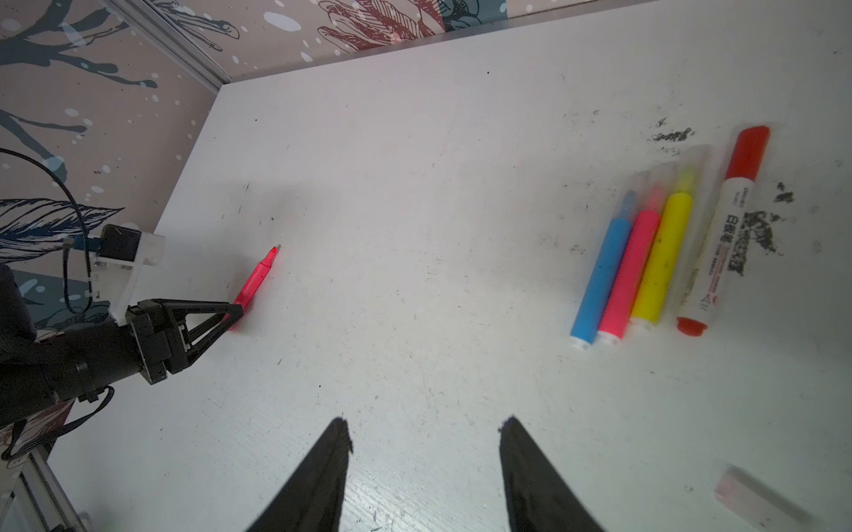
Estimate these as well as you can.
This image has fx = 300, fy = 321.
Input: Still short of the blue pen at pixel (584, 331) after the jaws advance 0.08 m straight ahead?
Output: yes
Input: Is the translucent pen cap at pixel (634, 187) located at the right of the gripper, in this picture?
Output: yes
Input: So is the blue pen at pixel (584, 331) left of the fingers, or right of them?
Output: right
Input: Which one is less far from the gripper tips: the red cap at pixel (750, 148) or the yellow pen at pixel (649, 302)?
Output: the yellow pen
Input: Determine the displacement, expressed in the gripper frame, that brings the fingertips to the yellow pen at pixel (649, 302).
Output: right 0.157 m, down 0.029 m, forward 0.109 m
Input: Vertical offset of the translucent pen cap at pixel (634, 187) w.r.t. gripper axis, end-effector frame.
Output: up 0.029 m
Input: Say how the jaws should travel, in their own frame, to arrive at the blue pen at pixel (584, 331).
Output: right 0.119 m, down 0.054 m, forward 0.111 m
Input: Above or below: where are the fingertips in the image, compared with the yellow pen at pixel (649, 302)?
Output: below
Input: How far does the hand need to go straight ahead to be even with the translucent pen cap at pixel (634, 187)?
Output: 0.178 m
